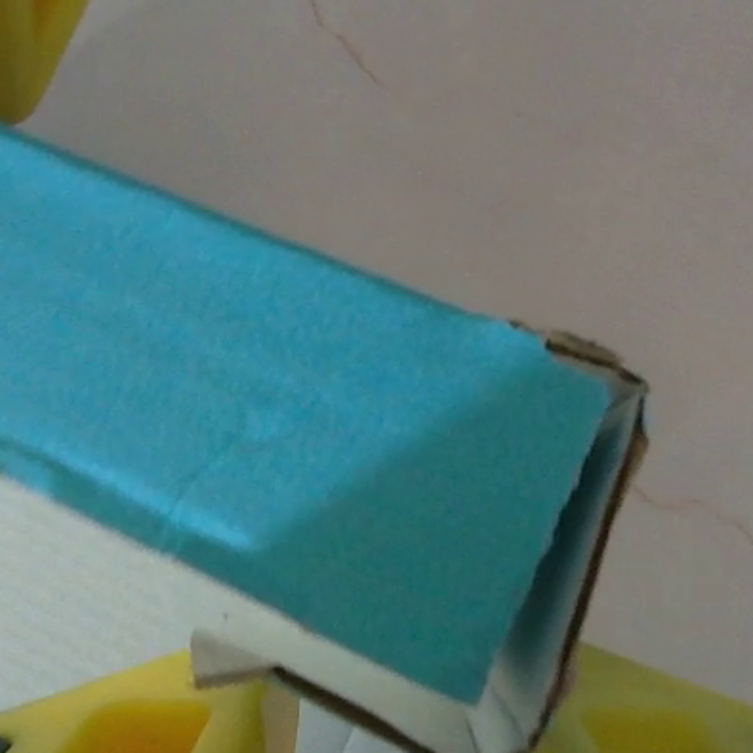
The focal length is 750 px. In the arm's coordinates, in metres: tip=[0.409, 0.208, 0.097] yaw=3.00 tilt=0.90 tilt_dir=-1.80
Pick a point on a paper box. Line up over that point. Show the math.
Paper box: at (376, 473)
Where the gripper would land: (394, 660)
Offset right in the image ≈ -0.006 m
Offset up in the image ≈ 0.009 m
Image right, in the arm's axes = (cos(yaw), sin(yaw)) = (cos(3.00), sin(3.00)) = (-0.990, 0.141)
Image up, in the arm's axes = (-sin(yaw), cos(yaw)) = (-0.141, -0.990)
Move = offset right × image right + offset up × image up = -0.006 × (-0.990, 0.141) + 0.009 × (-0.141, -0.990) = (0.005, -0.010) m
New position = tip + move = (0.409, 0.208) + (0.005, -0.010) = (0.414, 0.198) m
Distance to move = √(0.005² + (-0.010)²) = 0.011 m
Lined up to begin with (within 0.02 m)? 0.011 < 0.02, so yes
